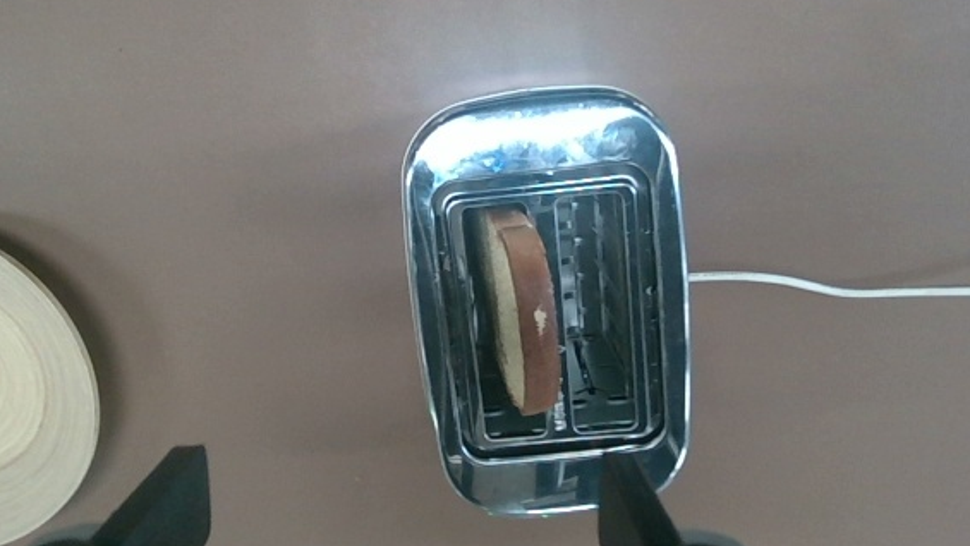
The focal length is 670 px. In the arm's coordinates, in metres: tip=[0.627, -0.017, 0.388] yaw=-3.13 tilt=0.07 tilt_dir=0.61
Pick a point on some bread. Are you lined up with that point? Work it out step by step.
Bread: pixel (526, 306)
Where the gripper would land: (455, 271)
Offset right in the picture ≈ 0.037 m
Offset up in the picture ≈ -0.005 m
Picture right, in the arm's axes = (cos(yaw), sin(yaw)) = (cos(-3.13), sin(-3.13)) = (-1.000, -0.012)
Picture up, in the arm's axes = (-sin(yaw), cos(yaw)) = (0.012, -1.000)
Move = offset right × picture right + offset up × picture up = 0.037 × (-1.000, -0.012) + (-0.005) × (0.012, -1.000) = (-0.037, 0.005) m
Goal = tip + move = (0.627, -0.017) + (-0.037, 0.005) = (0.590, -0.012) m
Length of the move = √((-0.037)² + 0.005²) = 0.037 m
Lined up (within 0.02 m)? 0.037 ≥ 0.02, so no
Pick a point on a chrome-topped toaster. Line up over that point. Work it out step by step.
Chrome-topped toaster: pixel (548, 136)
Where the gripper would land: (455, 271)
Offset right in the picture ≈ 0.051 m
Offset up in the picture ≈ 0.074 m
Picture right, in the arm's axes = (cos(yaw), sin(yaw)) = (cos(-3.13), sin(-3.13)) = (-1.000, -0.012)
Picture up, in the arm's axes = (-sin(yaw), cos(yaw)) = (0.012, -1.000)
Move = offset right × picture right + offset up × picture up = 0.051 × (-1.000, -0.012) + 0.074 × (0.012, -1.000) = (-0.050, -0.075) m
Goal = tip + move = (0.627, -0.017) + (-0.050, -0.075) = (0.577, -0.092) m
Length of the move = √((-0.050)² + (-0.075)²) = 0.090 m
Lined up before the move (within 0.02 m)? 0.090 ≥ 0.02, so no
